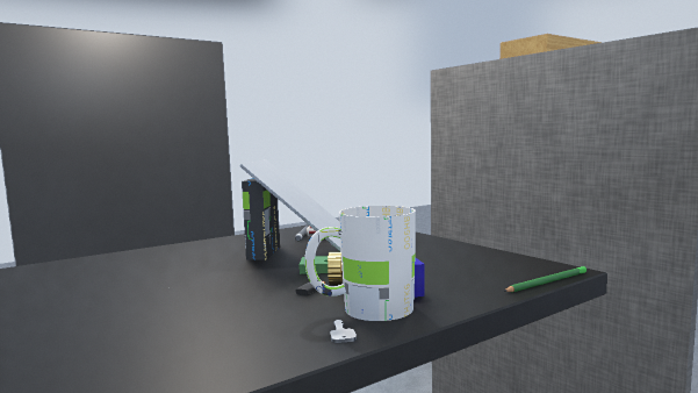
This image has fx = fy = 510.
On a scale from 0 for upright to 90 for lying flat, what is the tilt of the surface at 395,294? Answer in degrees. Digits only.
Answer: 3
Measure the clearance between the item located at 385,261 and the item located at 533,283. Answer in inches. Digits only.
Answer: 4
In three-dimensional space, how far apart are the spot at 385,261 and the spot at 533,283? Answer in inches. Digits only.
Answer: 8
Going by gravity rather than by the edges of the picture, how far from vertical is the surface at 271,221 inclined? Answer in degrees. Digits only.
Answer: 0
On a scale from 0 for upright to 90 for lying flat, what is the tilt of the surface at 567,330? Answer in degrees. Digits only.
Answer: 0
